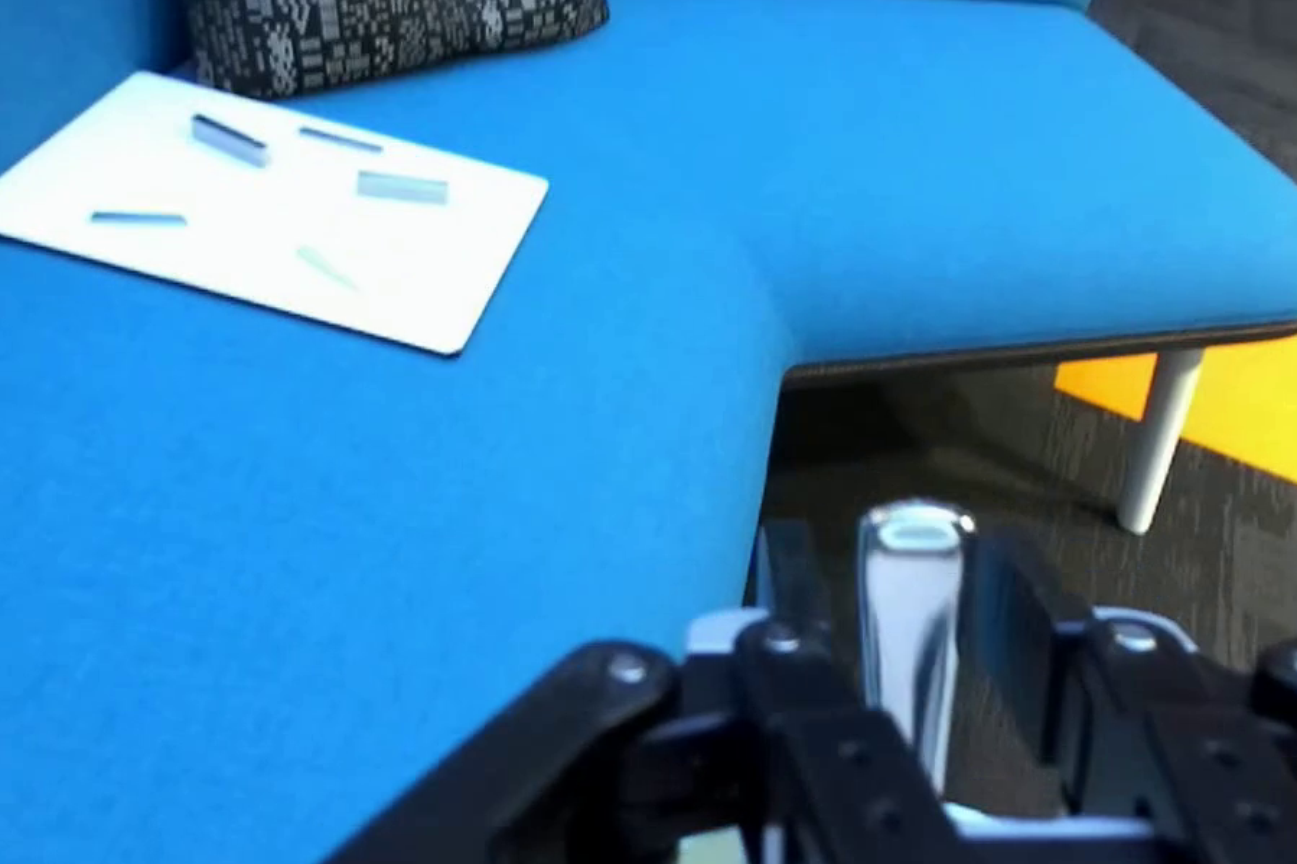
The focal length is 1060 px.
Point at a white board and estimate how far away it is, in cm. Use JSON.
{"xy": [346, 260], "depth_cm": 62.8}
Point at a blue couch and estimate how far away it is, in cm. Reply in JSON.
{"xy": [489, 453], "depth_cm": 57.1}
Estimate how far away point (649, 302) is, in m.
0.677
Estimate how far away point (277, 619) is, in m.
0.484
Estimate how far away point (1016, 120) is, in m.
0.961
